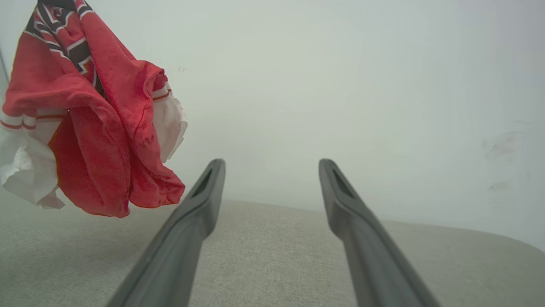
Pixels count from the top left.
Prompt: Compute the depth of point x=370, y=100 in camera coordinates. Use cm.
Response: 51.5cm

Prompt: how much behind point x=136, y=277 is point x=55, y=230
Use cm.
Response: 29.0cm

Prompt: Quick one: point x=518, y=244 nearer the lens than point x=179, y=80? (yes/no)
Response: yes

